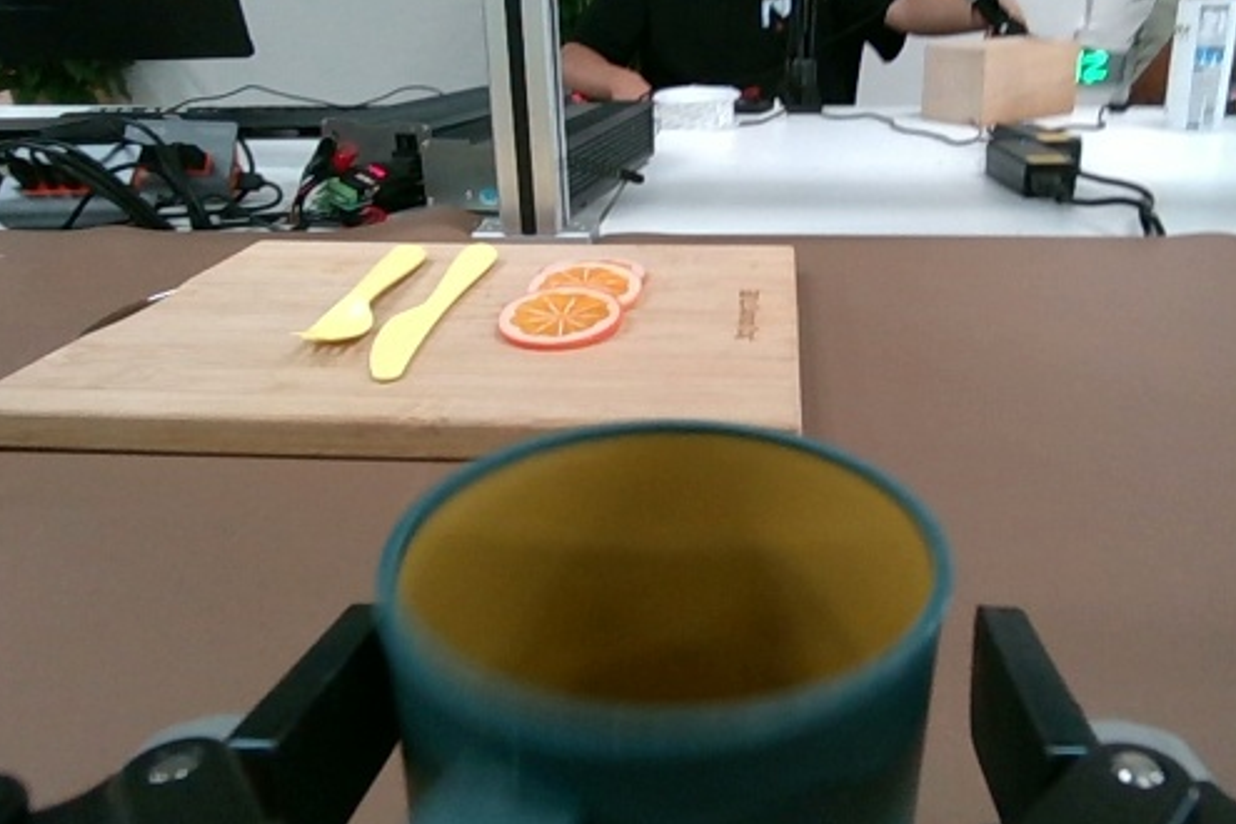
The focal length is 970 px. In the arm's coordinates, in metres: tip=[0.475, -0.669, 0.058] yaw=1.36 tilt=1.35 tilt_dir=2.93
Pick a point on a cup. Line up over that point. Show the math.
Cup: pixel (665, 647)
Going straight down, the gripper lands at: (687, 711)
Error right in the picture ≈ -0.004 m
Error up in the picture ≈ 0.007 m
Picture right, in the arm's axes = (cos(yaw), sin(yaw)) = (cos(1.36), sin(1.36)) = (0.209, 0.978)
Picture up, in the arm's axes = (-sin(yaw), cos(yaw)) = (-0.978, 0.209)
Move = error right · picture right + error up · picture up = -0.004 · (0.209, 0.978) + 0.007 · (-0.978, 0.209) = (-0.008, -0.002) m
Target = tip + move = (0.475, -0.669) + (-0.008, -0.002) = (0.467, -0.671) m
Distance to move = √((-0.008)² + (-0.002)²) = 0.008 m
Lined up to begin with (within 0.02 m)? 0.008 < 0.02, so yes
